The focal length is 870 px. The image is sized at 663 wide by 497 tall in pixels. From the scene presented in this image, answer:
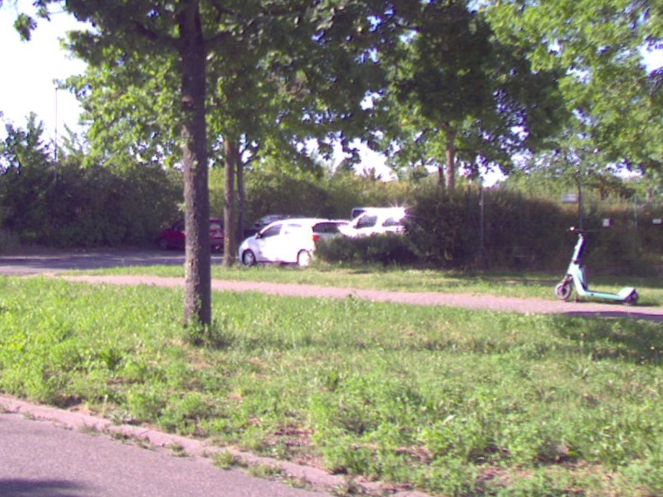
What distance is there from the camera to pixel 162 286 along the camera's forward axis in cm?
1799

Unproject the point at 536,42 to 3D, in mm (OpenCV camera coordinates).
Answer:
(3495, -3549, 16191)

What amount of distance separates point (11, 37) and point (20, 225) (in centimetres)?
2733

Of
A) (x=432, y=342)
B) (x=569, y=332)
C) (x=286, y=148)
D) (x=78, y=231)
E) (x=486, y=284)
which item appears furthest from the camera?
(x=78, y=231)

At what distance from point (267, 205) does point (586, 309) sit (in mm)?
31724

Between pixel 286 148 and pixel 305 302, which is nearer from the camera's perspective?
pixel 305 302

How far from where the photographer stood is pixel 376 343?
10198 millimetres

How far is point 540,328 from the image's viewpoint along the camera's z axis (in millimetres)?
11790

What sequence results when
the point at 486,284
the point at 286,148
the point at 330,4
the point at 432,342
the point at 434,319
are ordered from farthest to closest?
1. the point at 286,148
2. the point at 486,284
3. the point at 434,319
4. the point at 432,342
5. the point at 330,4

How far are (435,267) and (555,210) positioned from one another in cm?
494

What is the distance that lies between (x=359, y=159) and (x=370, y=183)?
110ft

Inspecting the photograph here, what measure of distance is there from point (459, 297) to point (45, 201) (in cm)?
2506

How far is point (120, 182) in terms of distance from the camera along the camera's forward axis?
38335 mm

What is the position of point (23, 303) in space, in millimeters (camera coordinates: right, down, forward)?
(-4996, 913, 13622)

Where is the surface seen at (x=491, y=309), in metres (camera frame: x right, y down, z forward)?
(2.22, 0.84, 13.39)

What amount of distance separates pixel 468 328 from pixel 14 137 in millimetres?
29074

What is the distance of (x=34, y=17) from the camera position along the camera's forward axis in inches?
447

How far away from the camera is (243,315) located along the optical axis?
12.1 meters

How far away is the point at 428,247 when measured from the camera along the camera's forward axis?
22.1 meters

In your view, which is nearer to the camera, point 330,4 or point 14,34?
point 330,4

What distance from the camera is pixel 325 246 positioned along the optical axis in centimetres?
2409

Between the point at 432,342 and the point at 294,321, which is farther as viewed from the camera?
the point at 294,321

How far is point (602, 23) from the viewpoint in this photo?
1487 centimetres
